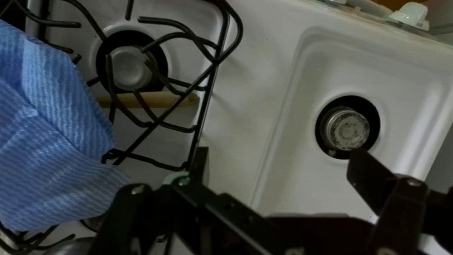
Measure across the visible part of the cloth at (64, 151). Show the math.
Physical size ~ 19.3 cm
Edges: (64, 52), (64, 221)
Size in the image = 221 - 52 = 169 px
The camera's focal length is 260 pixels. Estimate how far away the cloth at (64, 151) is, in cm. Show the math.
Depth = focal length * physical size / size in the image = 260 * 19.3 / 169 = 29.7 cm
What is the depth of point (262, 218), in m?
0.09
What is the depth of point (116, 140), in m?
0.39
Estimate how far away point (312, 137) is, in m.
0.40
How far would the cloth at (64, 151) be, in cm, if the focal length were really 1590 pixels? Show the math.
Depth = focal length * physical size / size in the image = 1590 * 19.3 / 169 = 181.6 cm
